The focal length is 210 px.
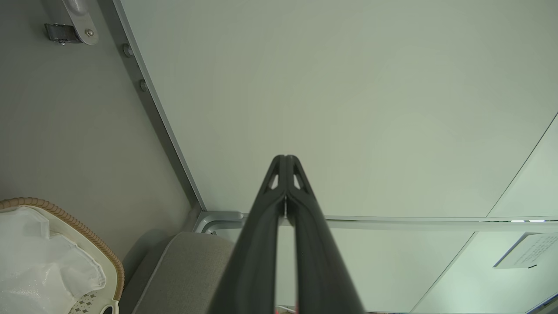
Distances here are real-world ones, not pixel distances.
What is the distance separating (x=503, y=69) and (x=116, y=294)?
3.155 feet

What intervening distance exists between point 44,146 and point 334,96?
2.104 ft

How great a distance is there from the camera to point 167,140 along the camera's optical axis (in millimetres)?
767

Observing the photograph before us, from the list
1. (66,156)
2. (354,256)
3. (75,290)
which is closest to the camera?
(75,290)

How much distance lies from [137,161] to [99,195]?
14.9 centimetres

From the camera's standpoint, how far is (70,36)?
40.4 cm

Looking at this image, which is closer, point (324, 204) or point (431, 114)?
point (431, 114)

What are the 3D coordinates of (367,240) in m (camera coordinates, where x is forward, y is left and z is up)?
(0.887, -0.372, -0.381)

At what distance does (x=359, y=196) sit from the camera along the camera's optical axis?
2.495 ft

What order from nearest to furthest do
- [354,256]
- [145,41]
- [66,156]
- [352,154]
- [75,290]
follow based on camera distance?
[75,290] → [66,156] → [145,41] → [352,154] → [354,256]

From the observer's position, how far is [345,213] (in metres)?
0.821

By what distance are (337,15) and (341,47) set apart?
2.68 inches

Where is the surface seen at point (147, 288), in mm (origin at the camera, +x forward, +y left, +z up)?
(526, 338, -357)

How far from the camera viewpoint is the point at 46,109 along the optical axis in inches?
15.52

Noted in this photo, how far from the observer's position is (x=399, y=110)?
21.77 inches

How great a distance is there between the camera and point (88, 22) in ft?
1.303

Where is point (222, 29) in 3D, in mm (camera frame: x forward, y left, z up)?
(492, 134, 284)

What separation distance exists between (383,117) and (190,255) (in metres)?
0.664

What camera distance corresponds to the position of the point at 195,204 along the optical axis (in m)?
0.943

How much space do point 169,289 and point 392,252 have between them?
0.880 m

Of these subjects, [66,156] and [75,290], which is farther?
[66,156]

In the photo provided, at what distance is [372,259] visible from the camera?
0.962m
